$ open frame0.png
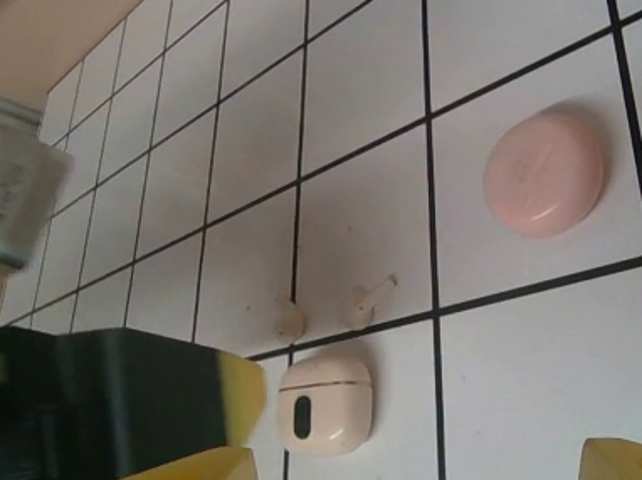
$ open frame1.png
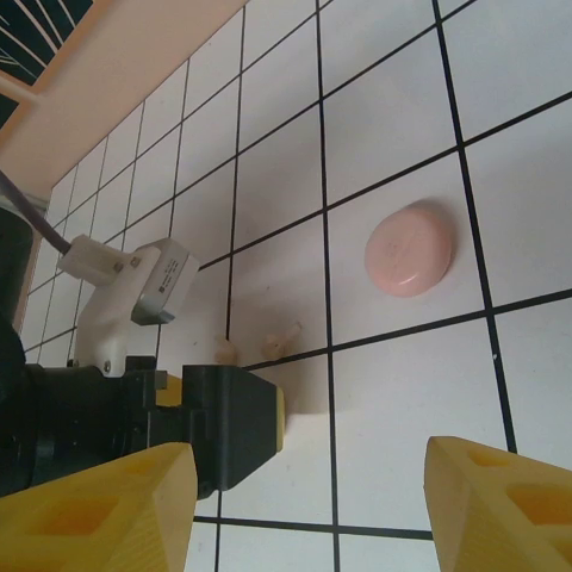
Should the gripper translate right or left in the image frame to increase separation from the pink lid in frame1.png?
left
